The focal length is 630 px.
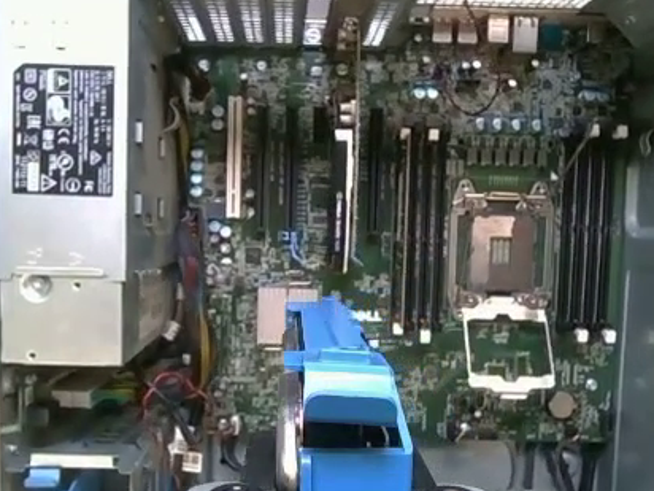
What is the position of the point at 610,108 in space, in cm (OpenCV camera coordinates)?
(20.5, -9.9, 47.4)

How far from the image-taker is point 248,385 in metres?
0.459

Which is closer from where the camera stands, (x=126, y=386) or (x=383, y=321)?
(x=126, y=386)

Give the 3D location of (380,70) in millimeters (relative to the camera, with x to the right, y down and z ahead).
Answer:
(38, -126, 464)

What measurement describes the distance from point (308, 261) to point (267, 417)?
12.0cm

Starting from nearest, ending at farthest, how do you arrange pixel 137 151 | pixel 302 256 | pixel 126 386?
pixel 137 151 < pixel 126 386 < pixel 302 256

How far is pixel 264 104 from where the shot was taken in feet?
1.496

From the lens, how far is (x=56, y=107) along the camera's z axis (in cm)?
30.4

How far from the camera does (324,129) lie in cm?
45.7

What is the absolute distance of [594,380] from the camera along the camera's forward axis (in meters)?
0.480

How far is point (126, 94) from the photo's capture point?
0.308 m

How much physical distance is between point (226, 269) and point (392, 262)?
0.122m

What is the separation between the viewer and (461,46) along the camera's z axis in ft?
1.510

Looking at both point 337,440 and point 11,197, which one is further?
point 11,197

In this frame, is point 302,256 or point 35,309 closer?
point 35,309

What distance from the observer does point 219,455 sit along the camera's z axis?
46.7cm

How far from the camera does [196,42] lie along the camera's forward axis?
445 mm

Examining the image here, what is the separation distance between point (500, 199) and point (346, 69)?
0.481ft

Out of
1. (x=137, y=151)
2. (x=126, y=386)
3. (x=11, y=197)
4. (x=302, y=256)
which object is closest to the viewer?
(x=11, y=197)

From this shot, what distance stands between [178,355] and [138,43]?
8.72 inches

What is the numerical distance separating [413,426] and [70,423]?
24.7 cm

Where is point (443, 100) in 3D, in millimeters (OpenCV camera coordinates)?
(83, -103, 464)

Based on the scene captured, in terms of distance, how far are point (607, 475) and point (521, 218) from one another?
0.210 metres
